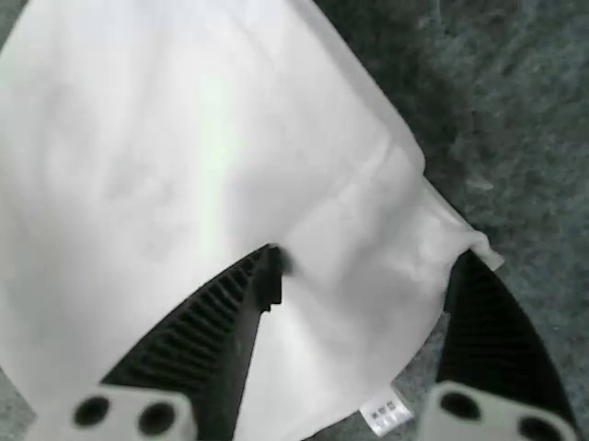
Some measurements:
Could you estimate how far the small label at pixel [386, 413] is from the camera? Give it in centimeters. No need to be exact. Around 14 cm.
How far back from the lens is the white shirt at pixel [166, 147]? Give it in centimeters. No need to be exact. Around 13 cm.
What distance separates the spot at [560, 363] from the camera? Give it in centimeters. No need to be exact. Around 12 cm.
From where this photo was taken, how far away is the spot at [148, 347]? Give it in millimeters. Around 91 mm.
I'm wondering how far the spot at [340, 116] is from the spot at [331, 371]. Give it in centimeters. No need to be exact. Around 8 cm.
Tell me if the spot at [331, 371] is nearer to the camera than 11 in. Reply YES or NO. YES.
